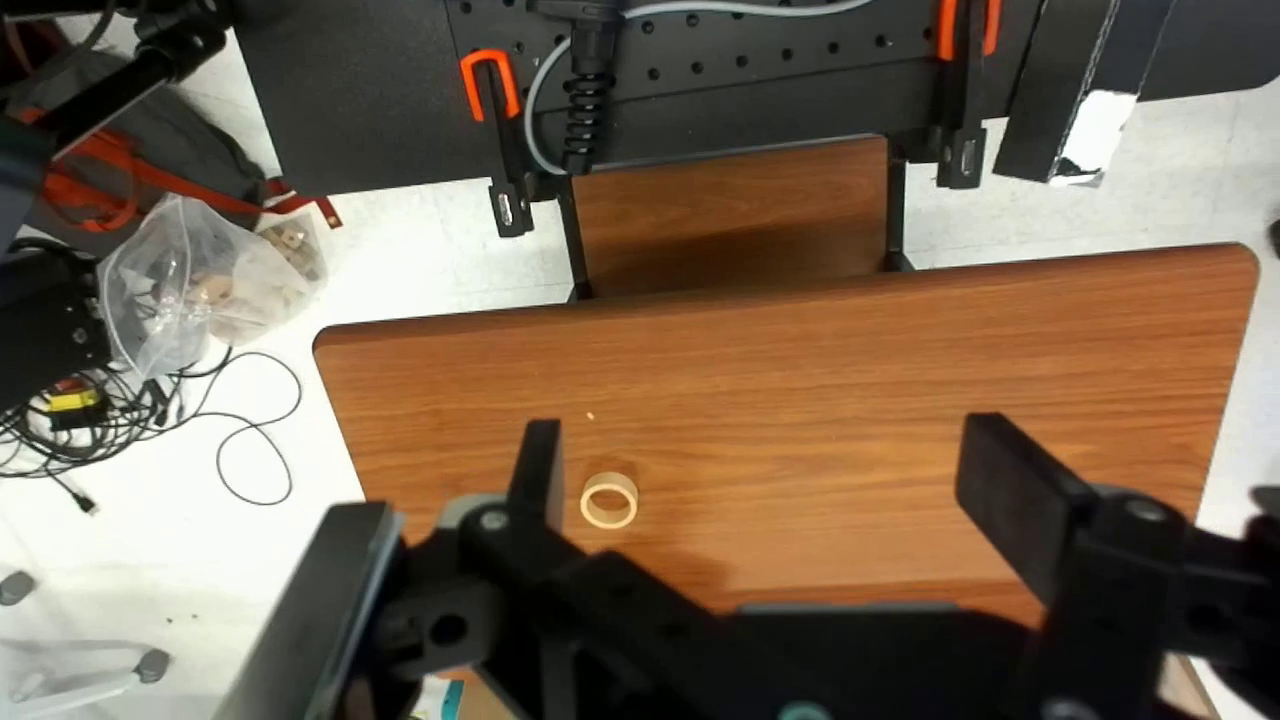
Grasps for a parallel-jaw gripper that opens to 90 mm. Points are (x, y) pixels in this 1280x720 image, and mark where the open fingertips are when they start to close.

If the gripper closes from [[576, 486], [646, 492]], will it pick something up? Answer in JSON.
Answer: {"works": true}

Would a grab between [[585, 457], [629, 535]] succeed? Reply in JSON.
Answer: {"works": true}

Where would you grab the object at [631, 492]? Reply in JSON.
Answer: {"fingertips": [[570, 488], [650, 505]]}

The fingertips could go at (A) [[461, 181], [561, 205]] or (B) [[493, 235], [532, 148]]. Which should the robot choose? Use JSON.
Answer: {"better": "A", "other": "blocked"}

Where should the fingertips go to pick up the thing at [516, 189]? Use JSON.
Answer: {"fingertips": [[463, 185], [554, 169]]}

